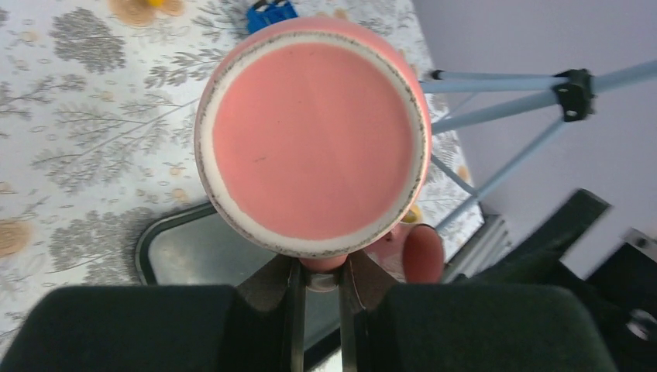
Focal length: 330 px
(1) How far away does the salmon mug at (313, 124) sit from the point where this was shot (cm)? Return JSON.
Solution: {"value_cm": 7.9}
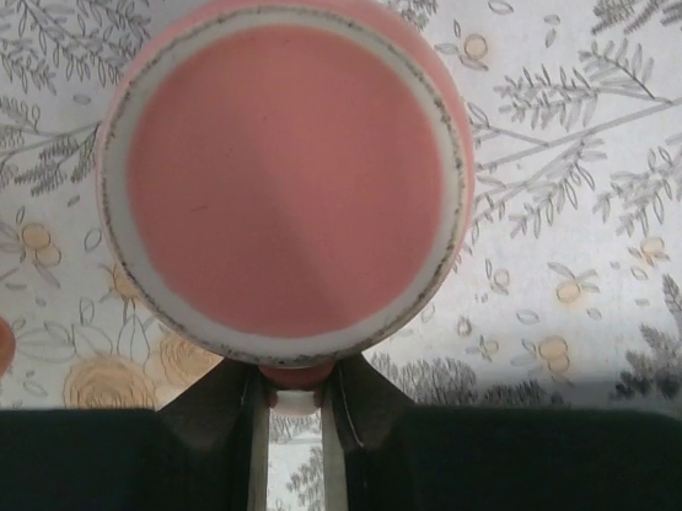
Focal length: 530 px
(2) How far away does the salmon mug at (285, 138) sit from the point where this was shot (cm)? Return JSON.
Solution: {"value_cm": 7.7}
